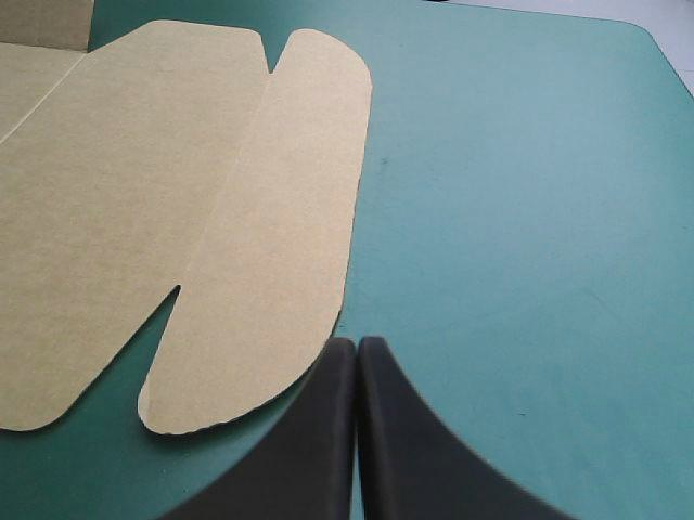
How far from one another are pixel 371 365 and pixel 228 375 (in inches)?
8.06

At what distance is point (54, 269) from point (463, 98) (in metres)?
0.39

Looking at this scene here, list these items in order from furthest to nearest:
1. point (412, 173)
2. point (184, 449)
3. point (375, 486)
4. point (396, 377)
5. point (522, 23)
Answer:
point (522, 23), point (412, 173), point (184, 449), point (396, 377), point (375, 486)

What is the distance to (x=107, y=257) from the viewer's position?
337 millimetres

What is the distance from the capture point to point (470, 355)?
31.6cm

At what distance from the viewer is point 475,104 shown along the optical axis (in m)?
0.52

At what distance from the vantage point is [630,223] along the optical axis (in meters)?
0.42

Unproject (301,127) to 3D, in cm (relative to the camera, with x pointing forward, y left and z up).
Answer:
(45.8, 3.8, 9.2)

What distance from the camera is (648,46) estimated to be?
2.174ft

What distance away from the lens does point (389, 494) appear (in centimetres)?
6.4

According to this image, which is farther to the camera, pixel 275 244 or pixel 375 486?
pixel 275 244

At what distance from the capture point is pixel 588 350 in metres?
0.33

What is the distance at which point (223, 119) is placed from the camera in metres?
0.45

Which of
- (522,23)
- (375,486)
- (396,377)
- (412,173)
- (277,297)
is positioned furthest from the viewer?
(522,23)

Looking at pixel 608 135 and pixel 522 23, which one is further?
pixel 522 23

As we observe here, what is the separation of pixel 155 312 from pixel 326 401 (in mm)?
247

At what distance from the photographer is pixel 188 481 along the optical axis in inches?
9.88

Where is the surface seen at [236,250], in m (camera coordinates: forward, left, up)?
(0.351, 0.072, -0.010)

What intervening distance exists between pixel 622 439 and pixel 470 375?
0.09 metres

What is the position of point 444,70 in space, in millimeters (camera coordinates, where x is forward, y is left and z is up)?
(561, -102, 171)

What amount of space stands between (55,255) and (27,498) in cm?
14.7
